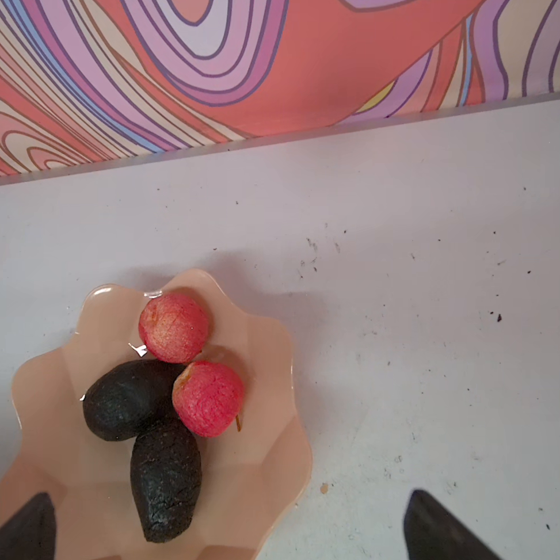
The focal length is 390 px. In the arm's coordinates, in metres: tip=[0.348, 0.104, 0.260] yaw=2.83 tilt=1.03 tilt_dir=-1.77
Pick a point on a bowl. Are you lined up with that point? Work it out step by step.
Bowl: pixel (249, 545)
Going straight down, the gripper lands at: (285, 533)
Offset right in the picture: about -0.023 m
Offset up in the picture: about -0.007 m
Picture right, in the arm's axes = (cos(yaw), sin(yaw)) = (cos(2.83), sin(2.83)) = (-0.952, 0.307)
Picture up, in the arm's axes = (-sin(yaw), cos(yaw)) = (-0.307, -0.952)
Move = offset right * picture right + offset up * picture up = -0.023 * (-0.952, 0.307) + (-0.007) * (-0.307, -0.952) = (0.024, 0.000) m
Target = tip + move = (0.348, 0.104) + (0.024, 0.000) = (0.372, 0.104) m
Distance to move = sqrt(0.024^2 + 0.000^2) = 0.024 m
Lined up (within 0.02 m)? 0.024 >= 0.02, so no
